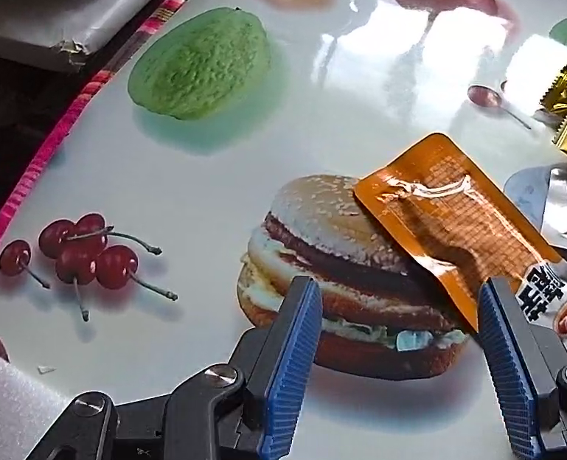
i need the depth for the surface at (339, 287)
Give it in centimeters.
17.2 cm.
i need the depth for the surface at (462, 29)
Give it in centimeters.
25.5 cm.
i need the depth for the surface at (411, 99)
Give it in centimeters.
22.1 cm.
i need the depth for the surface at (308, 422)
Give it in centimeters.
14.8 cm.
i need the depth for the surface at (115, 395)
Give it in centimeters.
15.0 cm.
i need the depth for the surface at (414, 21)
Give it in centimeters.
25.7 cm.
